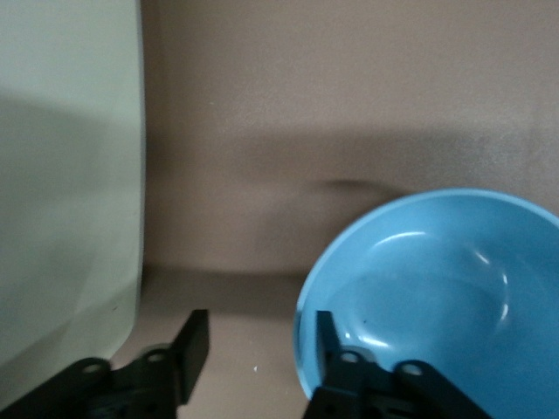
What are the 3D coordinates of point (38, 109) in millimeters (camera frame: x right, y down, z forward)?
(-71, -30, 99)

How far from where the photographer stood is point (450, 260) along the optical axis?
0.18m

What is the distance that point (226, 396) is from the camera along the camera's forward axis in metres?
0.22

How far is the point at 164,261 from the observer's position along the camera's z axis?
203 mm

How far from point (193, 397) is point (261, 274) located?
3.83 inches

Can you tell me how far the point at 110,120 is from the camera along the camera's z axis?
0.13 metres

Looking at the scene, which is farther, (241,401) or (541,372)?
(241,401)

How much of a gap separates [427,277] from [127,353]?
7.47 inches

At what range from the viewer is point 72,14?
10.9cm

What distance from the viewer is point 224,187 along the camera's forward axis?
192 mm

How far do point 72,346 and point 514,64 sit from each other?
241mm

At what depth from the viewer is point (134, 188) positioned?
158 millimetres

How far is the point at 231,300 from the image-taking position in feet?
0.67

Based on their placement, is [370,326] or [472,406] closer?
[472,406]

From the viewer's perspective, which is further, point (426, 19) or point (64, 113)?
point (426, 19)

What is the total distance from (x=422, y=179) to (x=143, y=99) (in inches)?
5.85

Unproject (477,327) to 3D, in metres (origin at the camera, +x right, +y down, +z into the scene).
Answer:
(0.106, 0.062, 0.183)

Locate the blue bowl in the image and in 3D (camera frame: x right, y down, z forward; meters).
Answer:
(436, 298), at (0.085, 0.047, 0.185)
